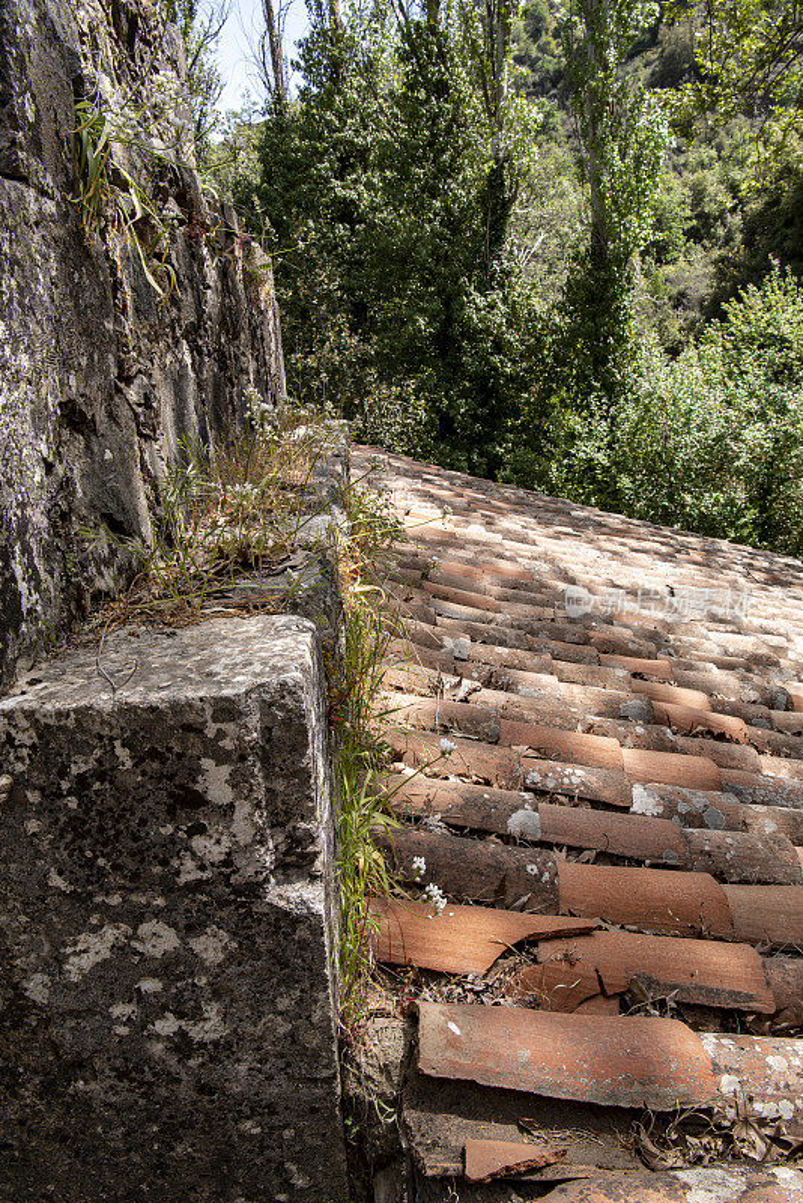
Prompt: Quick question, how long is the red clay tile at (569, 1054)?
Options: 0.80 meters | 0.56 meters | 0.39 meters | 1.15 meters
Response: 0.39 meters

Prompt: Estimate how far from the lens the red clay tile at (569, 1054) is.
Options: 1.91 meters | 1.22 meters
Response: 1.22 meters

